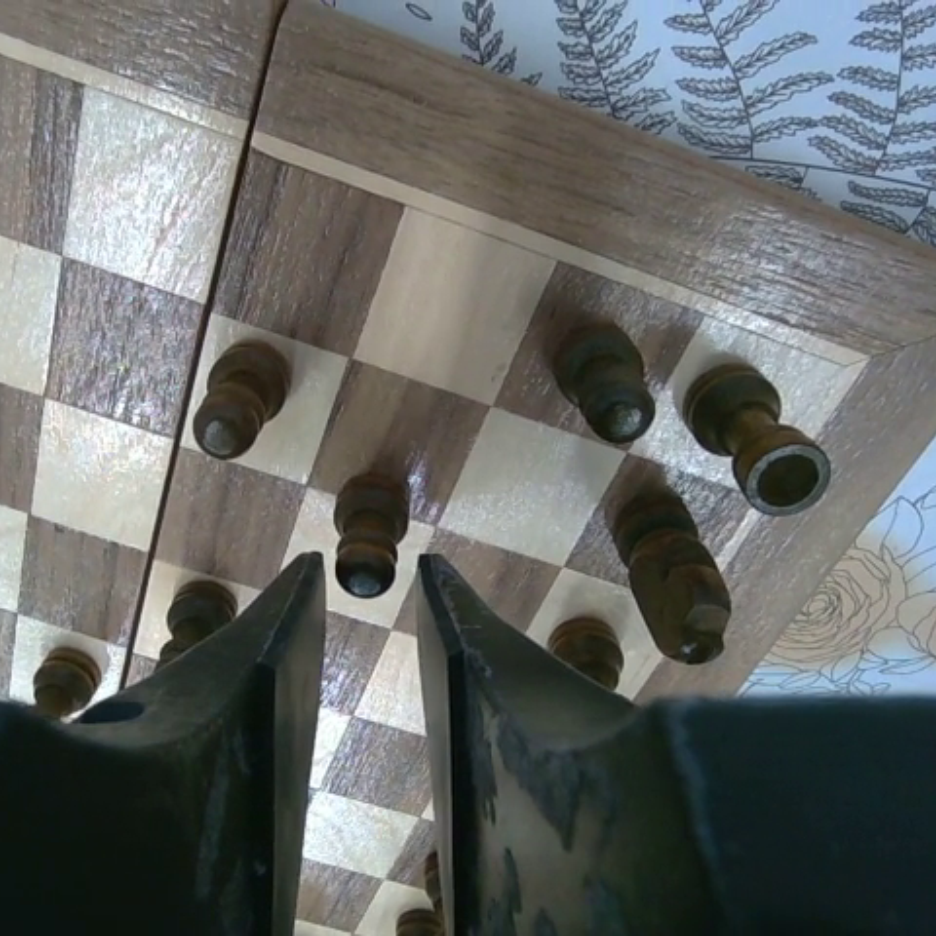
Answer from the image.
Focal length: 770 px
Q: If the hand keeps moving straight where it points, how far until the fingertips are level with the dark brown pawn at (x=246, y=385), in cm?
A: 2.1 centimetres
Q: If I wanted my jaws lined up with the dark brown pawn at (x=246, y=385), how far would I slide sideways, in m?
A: left: 0.021 metres
